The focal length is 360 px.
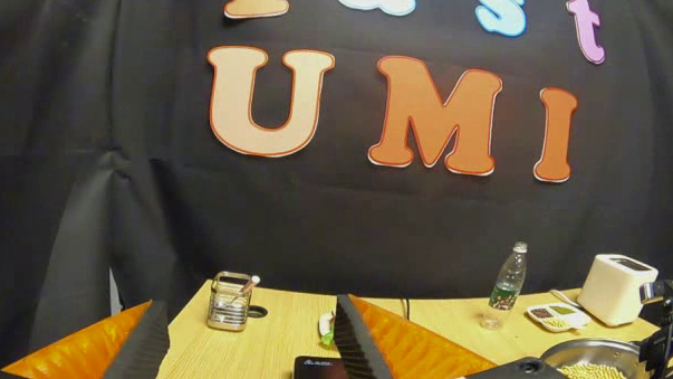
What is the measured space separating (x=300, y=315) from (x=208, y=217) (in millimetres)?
383

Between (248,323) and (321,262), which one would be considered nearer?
(248,323)

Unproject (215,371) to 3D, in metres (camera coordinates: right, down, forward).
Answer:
(-0.167, 0.335, 0.479)

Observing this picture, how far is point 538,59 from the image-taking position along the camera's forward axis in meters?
0.899

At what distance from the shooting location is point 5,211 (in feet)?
1.553

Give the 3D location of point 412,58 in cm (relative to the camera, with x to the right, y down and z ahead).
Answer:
(21.8, -38.0, 88.2)

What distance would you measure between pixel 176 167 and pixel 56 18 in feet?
1.778

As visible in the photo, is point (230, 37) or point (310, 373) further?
point (230, 37)

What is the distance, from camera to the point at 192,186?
2.901ft

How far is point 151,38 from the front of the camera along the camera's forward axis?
82.4cm

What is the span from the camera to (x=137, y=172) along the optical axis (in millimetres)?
859

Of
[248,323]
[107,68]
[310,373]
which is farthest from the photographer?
[107,68]

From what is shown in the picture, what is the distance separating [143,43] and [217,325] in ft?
2.836

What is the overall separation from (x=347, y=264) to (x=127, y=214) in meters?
0.623

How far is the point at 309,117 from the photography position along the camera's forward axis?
0.882 m

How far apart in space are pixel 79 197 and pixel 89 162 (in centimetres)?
11.4

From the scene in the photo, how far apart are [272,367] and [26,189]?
634 millimetres

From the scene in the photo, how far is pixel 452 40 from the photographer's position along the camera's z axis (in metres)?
0.884

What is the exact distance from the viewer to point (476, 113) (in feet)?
2.979

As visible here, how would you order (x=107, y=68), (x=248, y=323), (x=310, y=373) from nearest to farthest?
(x=310, y=373) → (x=248, y=323) → (x=107, y=68)

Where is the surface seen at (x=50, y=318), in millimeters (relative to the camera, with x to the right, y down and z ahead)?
(-648, 387, 606)

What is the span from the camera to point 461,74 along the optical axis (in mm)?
894
